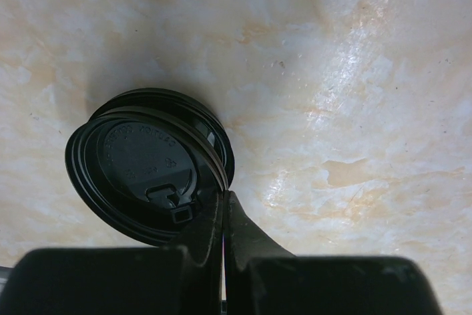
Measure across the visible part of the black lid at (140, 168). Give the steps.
Actual size ≈ 9.2 cm
Edges: (91, 209), (210, 112)
Size in pixels = √((210 - 91)² + (209 - 112)²) = 154 px
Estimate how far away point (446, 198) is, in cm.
22.7
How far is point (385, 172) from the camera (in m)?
0.211
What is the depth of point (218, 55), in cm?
15.8
